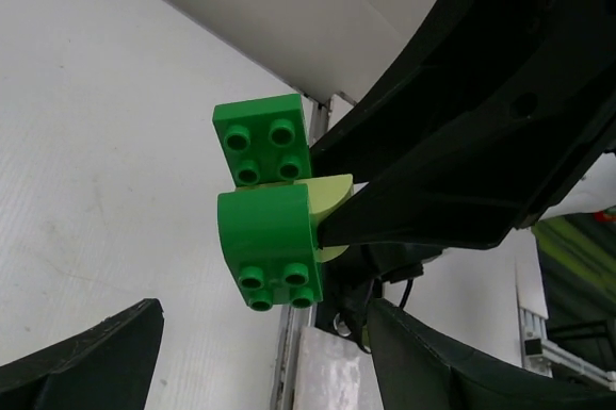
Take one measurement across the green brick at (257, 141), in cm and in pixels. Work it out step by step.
True size ≈ 2.9 cm
Edge pixels: (223, 147), (304, 135)
Apparent size = sqrt((304 - 223)^2 + (147 - 135)^2) = 82 px
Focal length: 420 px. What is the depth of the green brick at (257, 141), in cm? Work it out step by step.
Distance from the camera = focal length * true size / apparent size = 420 * 2.9 / 82 = 14.9 cm
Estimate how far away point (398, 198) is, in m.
0.155
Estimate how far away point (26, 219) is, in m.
0.360
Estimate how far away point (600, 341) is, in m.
2.078
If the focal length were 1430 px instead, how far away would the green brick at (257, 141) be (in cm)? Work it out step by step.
Distance from the camera = focal length * true size / apparent size = 1430 * 2.9 / 82 = 50.6 cm
